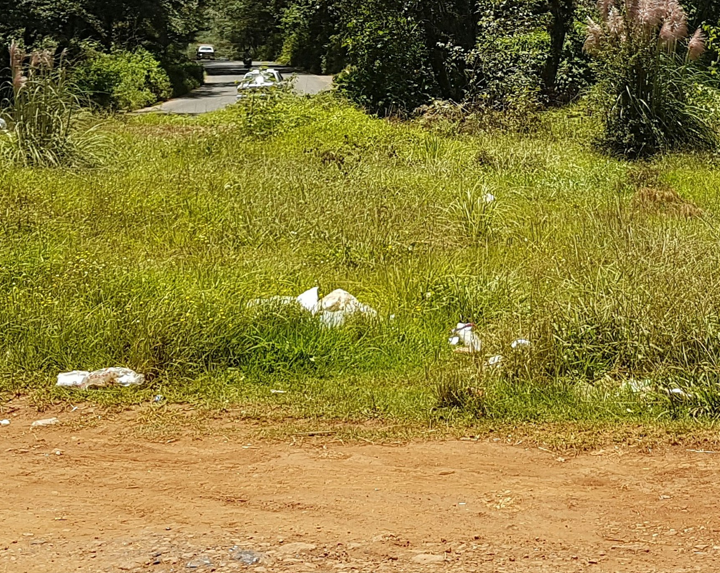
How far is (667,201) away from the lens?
1224 cm

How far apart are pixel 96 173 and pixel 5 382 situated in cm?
669

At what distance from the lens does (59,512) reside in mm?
5219

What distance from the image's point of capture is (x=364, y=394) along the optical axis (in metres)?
6.96

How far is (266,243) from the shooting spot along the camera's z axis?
1026 centimetres

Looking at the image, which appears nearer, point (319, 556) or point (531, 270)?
point (319, 556)

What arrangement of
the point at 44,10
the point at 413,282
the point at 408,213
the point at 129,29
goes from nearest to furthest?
the point at 413,282 < the point at 408,213 < the point at 44,10 < the point at 129,29

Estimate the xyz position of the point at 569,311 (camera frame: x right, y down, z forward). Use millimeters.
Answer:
(1347, 147, 7570)

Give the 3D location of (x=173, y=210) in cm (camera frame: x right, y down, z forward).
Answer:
(-188, -77, 1118)

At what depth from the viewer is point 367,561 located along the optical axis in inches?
187

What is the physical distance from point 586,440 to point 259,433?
1.77 m

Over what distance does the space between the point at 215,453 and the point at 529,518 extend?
1.72m

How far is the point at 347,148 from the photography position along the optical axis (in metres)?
17.2

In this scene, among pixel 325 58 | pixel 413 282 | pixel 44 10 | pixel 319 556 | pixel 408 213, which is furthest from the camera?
pixel 325 58

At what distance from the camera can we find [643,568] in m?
4.76

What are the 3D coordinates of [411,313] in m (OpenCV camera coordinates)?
(0.36, 0.18, 8.20)

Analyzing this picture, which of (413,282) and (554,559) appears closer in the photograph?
(554,559)

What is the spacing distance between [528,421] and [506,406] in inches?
6.4

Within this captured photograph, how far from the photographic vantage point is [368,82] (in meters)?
27.2

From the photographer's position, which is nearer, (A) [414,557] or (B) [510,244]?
(A) [414,557]

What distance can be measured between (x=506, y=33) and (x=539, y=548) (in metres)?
21.1

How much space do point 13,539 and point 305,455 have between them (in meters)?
1.70

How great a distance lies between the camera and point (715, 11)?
2970cm
